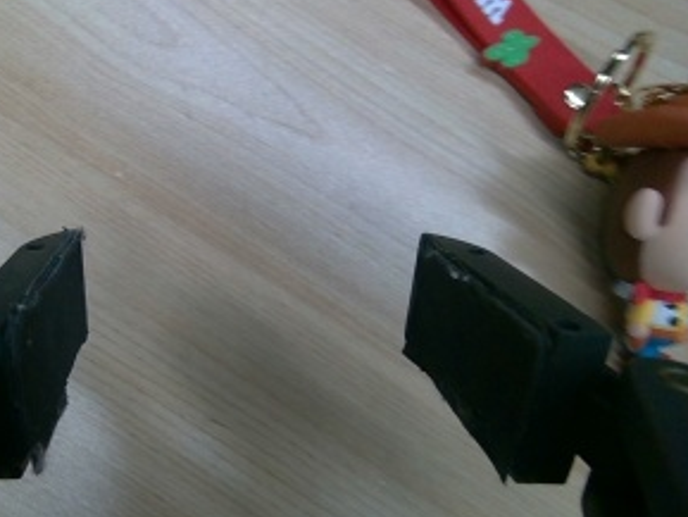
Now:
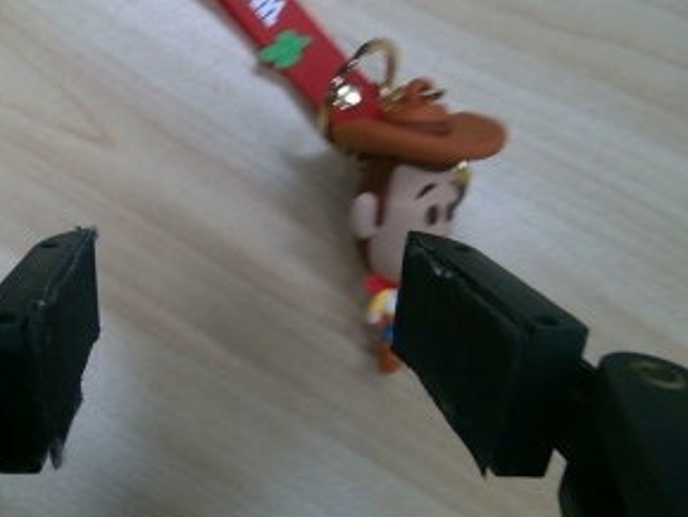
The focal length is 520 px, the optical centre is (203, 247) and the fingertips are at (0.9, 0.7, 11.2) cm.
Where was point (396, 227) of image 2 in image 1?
[682, 227]
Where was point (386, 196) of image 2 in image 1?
[674, 192]
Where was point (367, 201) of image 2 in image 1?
[650, 197]
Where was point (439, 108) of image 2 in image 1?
out of view
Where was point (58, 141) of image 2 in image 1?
[268, 134]
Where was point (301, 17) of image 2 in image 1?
[529, 17]
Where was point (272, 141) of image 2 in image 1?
[493, 143]
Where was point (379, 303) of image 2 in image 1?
[645, 314]
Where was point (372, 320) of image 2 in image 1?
[636, 333]
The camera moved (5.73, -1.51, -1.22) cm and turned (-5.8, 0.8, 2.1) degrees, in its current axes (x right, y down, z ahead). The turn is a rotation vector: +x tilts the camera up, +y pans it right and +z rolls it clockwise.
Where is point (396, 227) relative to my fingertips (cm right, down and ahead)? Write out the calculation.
Match in image 1: (682, 227)
Lens distortion: small
Corrected for the turn = (682, 227) rotated by (5.8, -0.8, -2.1) degrees = (672, 157)
Disparity in x = 672 - 396 = 276 px
Pixels from centre = 672 - 203 = 469 px
Depth = (focal length * move right - pixels from centre * move ahead) / disparity = (520 * 5.73 - 469 * (-1.22)) / 276 = (2979.6 - (-572.18)) / 276 = 3551.78 / 276 = 12.9 cm
Right of the camera = (x - centre x) * depth / focal length = (396 - 203) * 12.9 / 520 = 4.8 cm
Down from the camera = (y - centre y) * depth / focal length = (227 - 247) * 12.9 / 520 = -0.5 cm
Offset = (right, down, depth) - fingertips = (4.8, -0.5, 12.9) - (0.9, 0.7, 11.2) = (3.9, -1.2, 1.7) cm
Would closing now pinch that exact spot? no
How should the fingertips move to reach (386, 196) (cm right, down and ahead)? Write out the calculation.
Match in image 1: (674, 192)
Lens distortion: small
Corrected for the turn = (674, 192) rotated by (5.8, -0.8, -2.1) degrees = (666, 122)
Disparity in x = 666 - 386 = 280 px
Pixels from centre = 666 - 203 = 463 px
Depth = (focal length * move right - pixels from centre * move ahead) / disparity = (520 * 5.73 - 463 * (-1.22)) / 280 = (2979.6 - (-564.86)) / 280 = 3544.46 / 280 = 12.7 cm
Right of the camera = (x - centre x) * depth / focal length = (386 - 203) * 12.7 / 520 = 4.5 cm
Down from the camera = (y - centre y) * depth / focal length = (196 - 247) * 12.7 / 520 = -1.2 cm
Offset = (right, down, depth) - fingertips = (4.5, -1.2, 12.7) - (0.9, 0.7, 11.2) = (3.6, -1.9, 1.5) cm
Would closing now pinch that exact spot? no
